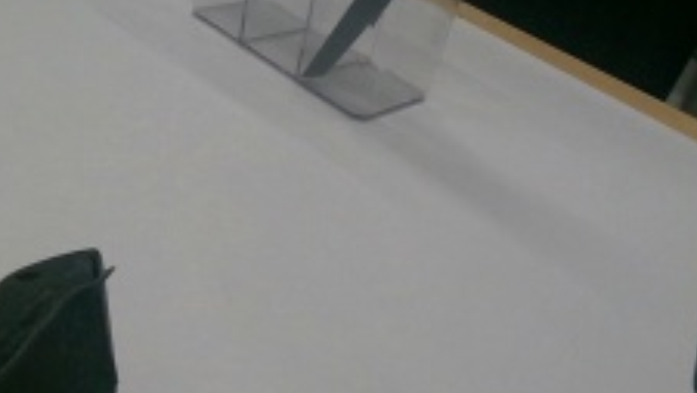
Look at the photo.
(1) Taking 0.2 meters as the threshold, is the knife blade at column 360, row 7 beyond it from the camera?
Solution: Yes
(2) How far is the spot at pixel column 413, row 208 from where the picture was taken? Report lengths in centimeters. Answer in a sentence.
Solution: The z-distance from the camera to the spot at pixel column 413, row 208 is 27.4 centimeters.
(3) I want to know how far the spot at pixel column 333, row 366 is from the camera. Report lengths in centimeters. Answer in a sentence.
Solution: The camera sees the spot at pixel column 333, row 366 at a depth of 19.5 centimeters.
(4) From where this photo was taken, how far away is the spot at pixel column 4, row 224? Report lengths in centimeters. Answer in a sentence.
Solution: In camera coordinates, the spot at pixel column 4, row 224 has a depth of 20.8 centimeters.
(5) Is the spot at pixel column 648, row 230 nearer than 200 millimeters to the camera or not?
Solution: No
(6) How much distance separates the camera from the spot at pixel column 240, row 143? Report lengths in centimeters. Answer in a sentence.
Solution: The spot at pixel column 240, row 143 is at a depth of 27.9 centimeters.
